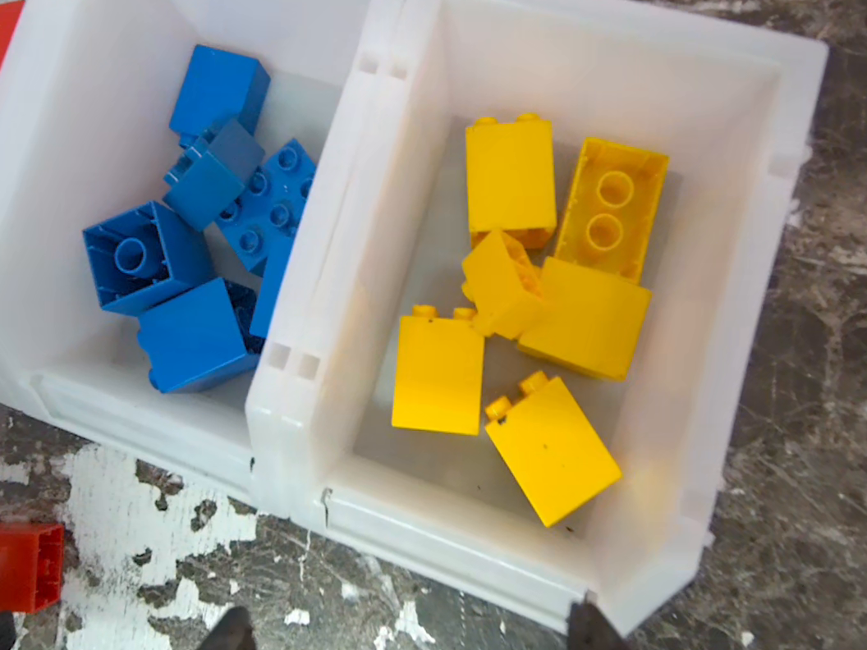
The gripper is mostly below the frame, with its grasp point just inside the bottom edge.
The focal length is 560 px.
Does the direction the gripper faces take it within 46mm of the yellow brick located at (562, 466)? no
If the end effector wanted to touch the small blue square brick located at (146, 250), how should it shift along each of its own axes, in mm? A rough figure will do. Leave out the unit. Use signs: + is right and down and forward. [-98, -14, +142]
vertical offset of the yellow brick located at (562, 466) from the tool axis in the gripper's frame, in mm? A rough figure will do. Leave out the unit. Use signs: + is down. +41
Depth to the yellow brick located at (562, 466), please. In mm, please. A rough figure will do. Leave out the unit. 192
